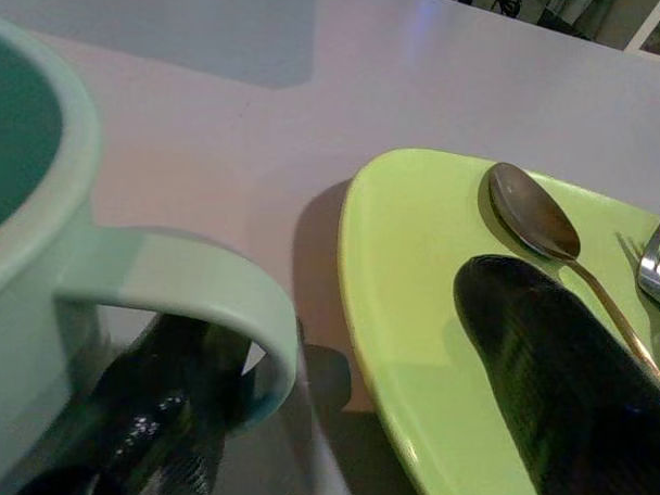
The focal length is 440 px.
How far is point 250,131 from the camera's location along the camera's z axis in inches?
8.58

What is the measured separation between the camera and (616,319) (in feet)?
0.607

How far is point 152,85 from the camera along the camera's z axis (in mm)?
228

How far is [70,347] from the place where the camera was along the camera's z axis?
77 mm

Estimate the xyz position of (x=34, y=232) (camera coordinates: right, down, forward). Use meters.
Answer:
(-0.039, -0.002, 0.058)

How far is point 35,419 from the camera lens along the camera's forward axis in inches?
3.02

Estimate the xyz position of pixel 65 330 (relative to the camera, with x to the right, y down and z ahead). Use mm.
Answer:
(-44, 14, 73)

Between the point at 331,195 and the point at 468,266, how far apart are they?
0.105 meters

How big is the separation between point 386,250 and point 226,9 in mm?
275

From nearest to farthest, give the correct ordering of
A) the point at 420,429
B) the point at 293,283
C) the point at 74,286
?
1. the point at 74,286
2. the point at 420,429
3. the point at 293,283

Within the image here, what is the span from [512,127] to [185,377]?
296mm

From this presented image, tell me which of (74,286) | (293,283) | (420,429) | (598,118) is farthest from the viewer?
(598,118)

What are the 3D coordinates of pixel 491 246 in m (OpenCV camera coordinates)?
(0.070, 0.000, 0.188)

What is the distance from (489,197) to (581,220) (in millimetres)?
53

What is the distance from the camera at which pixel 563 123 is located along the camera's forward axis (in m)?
0.331

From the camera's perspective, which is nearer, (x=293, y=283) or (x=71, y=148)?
(x=71, y=148)

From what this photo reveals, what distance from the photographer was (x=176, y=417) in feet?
0.205

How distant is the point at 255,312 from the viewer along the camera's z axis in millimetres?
71

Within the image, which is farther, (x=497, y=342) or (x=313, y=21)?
(x=313, y=21)

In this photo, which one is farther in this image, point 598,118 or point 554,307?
point 598,118

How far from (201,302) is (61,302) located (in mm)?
23

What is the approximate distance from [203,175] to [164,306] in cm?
12.9

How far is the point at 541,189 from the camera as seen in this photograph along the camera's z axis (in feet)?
0.723
